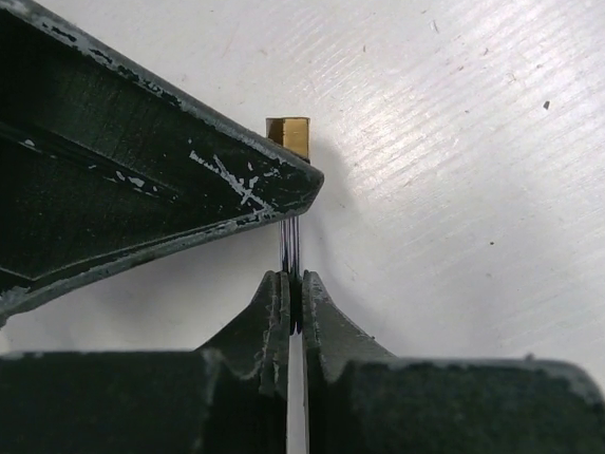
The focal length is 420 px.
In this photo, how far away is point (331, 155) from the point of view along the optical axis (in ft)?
0.516

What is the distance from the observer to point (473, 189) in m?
0.144

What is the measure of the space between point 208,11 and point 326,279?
11.9cm

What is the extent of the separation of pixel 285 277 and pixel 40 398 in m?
0.105

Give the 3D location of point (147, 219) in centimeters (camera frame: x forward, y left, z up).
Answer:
(10.3, 3.9, 0.2)

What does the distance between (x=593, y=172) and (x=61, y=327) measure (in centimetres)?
22.9

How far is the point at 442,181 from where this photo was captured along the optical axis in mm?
146

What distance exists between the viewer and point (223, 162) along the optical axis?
10.5 centimetres

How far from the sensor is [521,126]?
139 mm

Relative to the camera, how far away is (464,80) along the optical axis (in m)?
0.143

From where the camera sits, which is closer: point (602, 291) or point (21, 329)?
point (602, 291)

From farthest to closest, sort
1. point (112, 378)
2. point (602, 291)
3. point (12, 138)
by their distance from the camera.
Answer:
point (602, 291) > point (12, 138) > point (112, 378)

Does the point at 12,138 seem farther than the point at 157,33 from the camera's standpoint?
No

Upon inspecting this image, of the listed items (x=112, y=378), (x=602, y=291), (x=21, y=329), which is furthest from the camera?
(x=21, y=329)

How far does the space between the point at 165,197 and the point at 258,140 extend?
0.090 ft

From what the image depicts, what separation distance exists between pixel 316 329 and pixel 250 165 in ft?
0.148

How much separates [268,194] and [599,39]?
0.117m

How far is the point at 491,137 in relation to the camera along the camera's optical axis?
0.142m

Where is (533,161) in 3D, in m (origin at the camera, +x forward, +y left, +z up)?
(0.138, -0.077, 0.022)

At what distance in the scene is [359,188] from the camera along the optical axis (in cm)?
15.4

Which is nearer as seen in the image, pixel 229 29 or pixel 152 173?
pixel 152 173

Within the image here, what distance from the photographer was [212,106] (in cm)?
17.0

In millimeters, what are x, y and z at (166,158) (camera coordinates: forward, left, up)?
(99, 33, 16)
